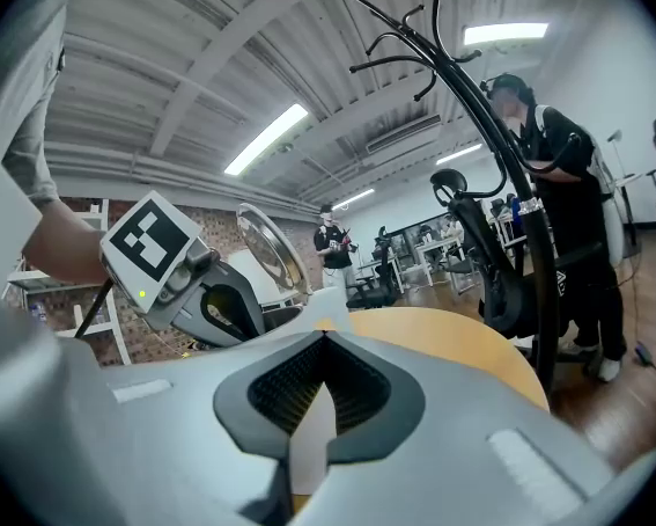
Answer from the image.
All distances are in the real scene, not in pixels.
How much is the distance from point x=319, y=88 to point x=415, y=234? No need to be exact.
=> Best guess: 383 cm.
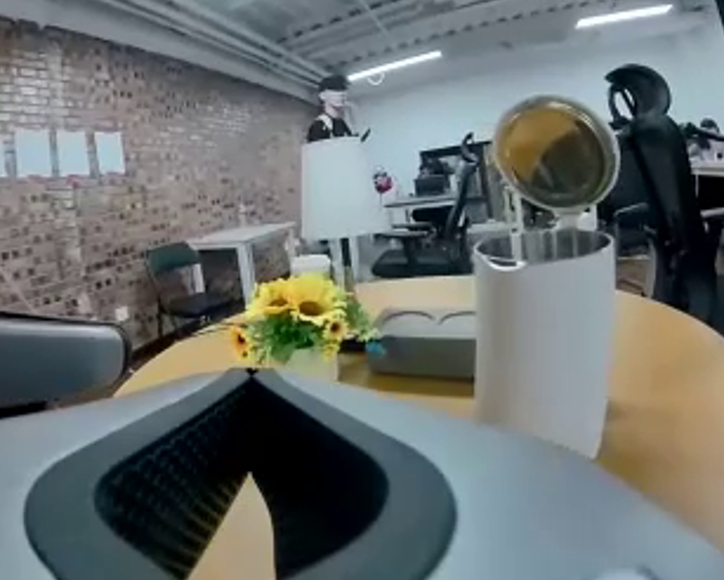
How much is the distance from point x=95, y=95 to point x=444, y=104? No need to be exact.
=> Best guess: 421 cm.
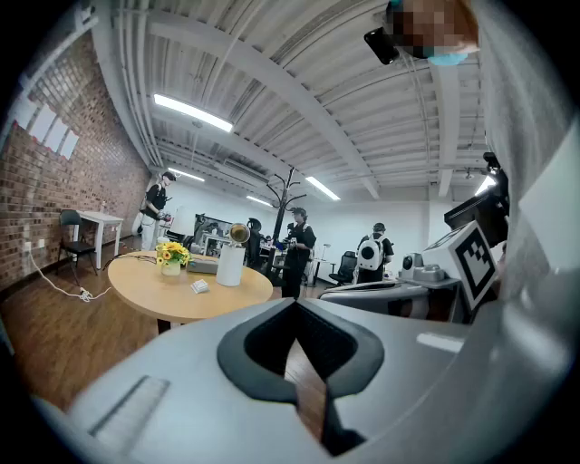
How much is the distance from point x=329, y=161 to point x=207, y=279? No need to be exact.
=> Best guess: 313 cm.
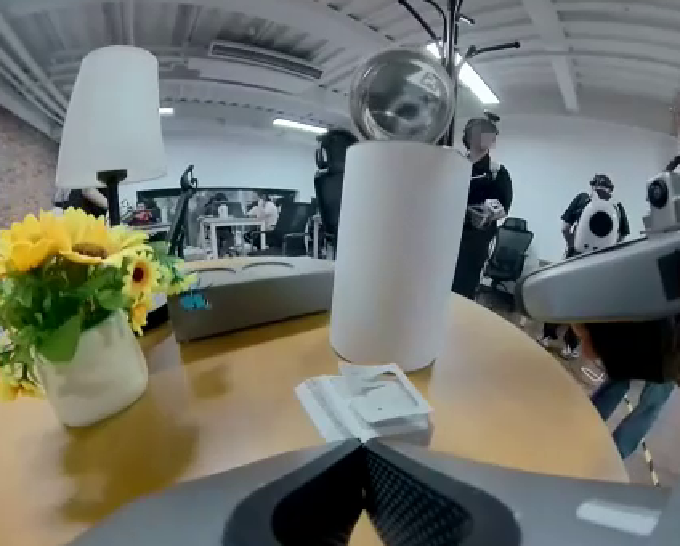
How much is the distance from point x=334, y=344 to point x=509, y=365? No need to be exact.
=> Best guess: 23 cm.
